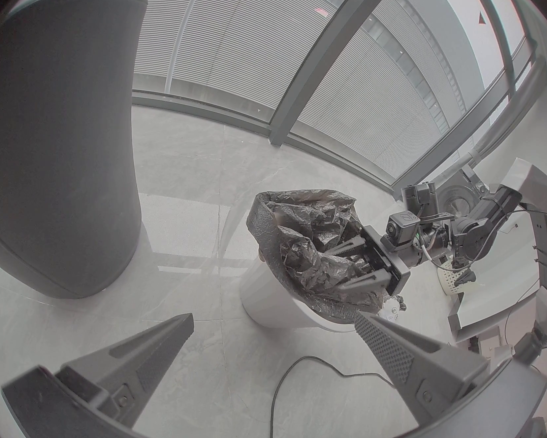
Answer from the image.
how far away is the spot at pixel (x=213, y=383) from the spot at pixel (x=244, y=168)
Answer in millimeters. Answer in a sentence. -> The straight-line distance between the spot at pixel (x=244, y=168) and the spot at pixel (x=213, y=383) is 701 millimetres.
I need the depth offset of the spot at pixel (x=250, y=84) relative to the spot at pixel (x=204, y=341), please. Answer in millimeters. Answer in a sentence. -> Along the optical axis, the spot at pixel (x=250, y=84) is offset behind the spot at pixel (x=204, y=341) by 491 millimetres.
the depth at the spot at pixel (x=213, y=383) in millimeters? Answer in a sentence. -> The spot at pixel (x=213, y=383) lies at roughly 243 millimetres from the camera.
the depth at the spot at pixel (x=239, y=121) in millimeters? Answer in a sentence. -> The estimated depth of the spot at pixel (x=239, y=121) from the camera is 871 millimetres.
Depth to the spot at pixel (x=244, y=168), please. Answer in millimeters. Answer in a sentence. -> The spot at pixel (x=244, y=168) has a depth from the camera of 691 millimetres.
